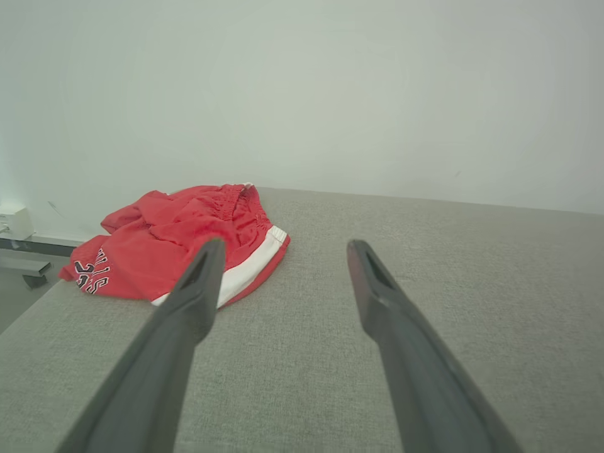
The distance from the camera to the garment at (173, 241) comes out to 0.325 metres.
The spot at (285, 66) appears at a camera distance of 0.600 metres.
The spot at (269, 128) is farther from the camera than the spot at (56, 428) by 0.471 metres.
